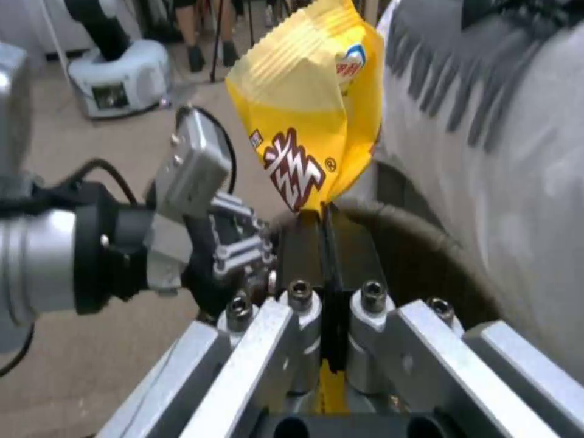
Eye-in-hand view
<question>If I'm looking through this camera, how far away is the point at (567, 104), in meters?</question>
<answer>It's about 0.297 metres away.</answer>
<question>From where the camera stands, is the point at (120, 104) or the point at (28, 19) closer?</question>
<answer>The closer one is the point at (120, 104).</answer>
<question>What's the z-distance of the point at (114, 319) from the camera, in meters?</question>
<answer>The point at (114, 319) sits about 0.806 metres away.</answer>
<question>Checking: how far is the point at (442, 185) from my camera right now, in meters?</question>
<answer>The camera is 0.476 metres from the point at (442, 185).</answer>
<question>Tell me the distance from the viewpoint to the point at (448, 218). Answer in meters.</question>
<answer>Maybe 0.469 metres.</answer>
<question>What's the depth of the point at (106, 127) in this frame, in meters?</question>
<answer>I'd say 1.634 metres.</answer>
